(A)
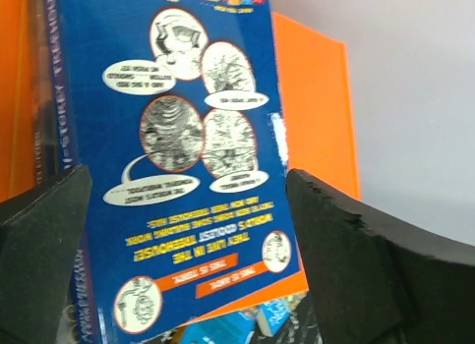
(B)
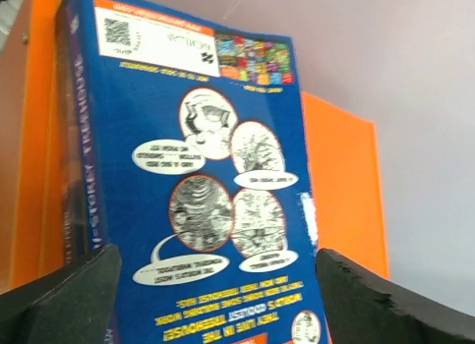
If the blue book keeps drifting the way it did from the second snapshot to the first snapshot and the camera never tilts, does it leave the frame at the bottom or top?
top
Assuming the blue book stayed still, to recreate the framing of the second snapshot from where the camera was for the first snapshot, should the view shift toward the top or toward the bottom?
toward the top
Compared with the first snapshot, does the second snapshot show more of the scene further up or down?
up
